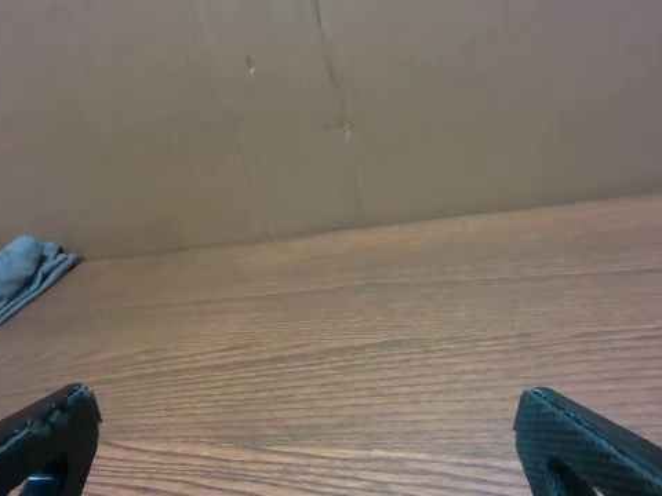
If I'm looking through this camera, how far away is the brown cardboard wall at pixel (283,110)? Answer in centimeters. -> Approximately 58.8 cm.
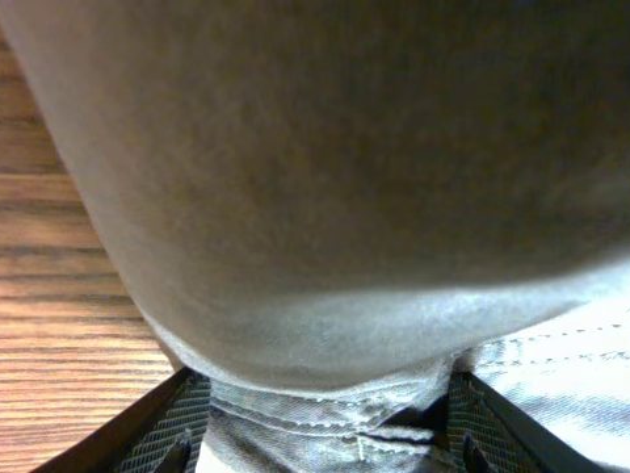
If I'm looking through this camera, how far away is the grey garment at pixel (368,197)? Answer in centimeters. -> Approximately 6.3 cm.
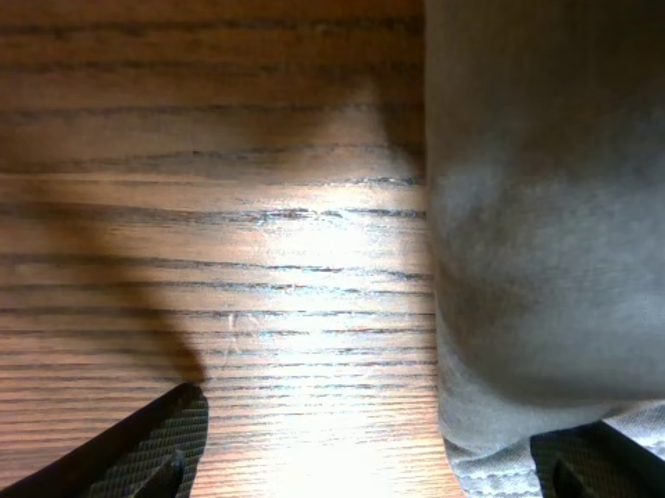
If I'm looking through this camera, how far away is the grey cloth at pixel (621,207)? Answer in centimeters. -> Approximately 5.9 cm.
